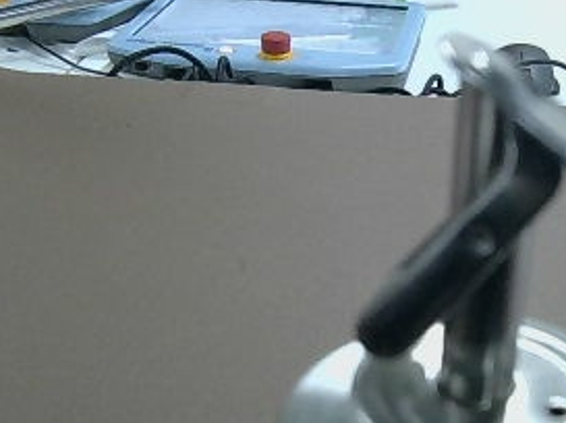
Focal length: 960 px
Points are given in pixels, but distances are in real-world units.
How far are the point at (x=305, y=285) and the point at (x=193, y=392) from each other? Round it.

9 cm.

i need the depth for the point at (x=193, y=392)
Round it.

38 cm.

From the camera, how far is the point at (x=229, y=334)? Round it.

41 cm.

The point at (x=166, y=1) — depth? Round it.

110 cm.

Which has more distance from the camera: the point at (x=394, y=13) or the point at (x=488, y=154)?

The point at (x=394, y=13).

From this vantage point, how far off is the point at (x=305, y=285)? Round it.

45 cm.

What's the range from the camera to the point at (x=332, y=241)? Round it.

48 cm.

